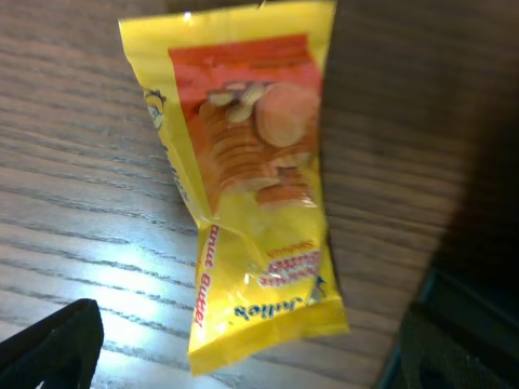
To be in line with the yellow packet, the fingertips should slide 0.005 m to the left.
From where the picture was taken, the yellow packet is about 0.106 m away.
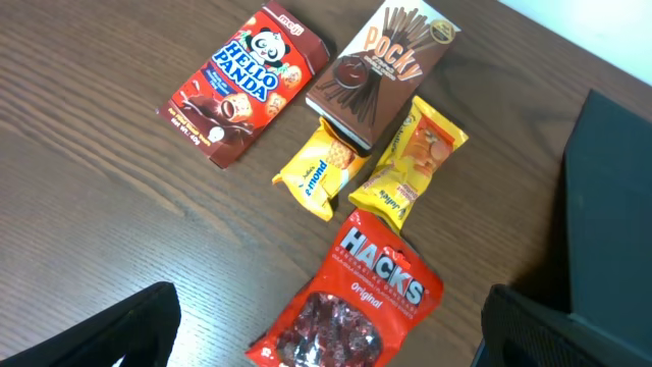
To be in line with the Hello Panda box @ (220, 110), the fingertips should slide 0.089 m to the left.
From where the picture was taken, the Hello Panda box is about 0.273 m away.
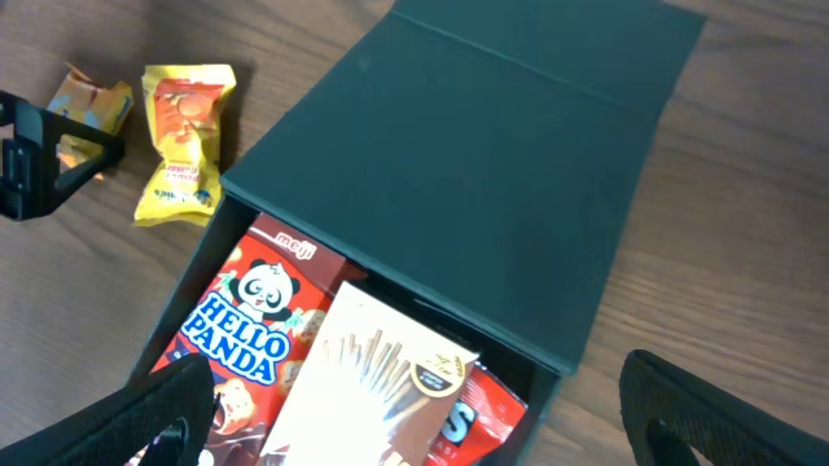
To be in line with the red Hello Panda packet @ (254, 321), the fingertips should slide 0.082 m to the left.
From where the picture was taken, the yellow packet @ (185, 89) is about 0.295 m away.
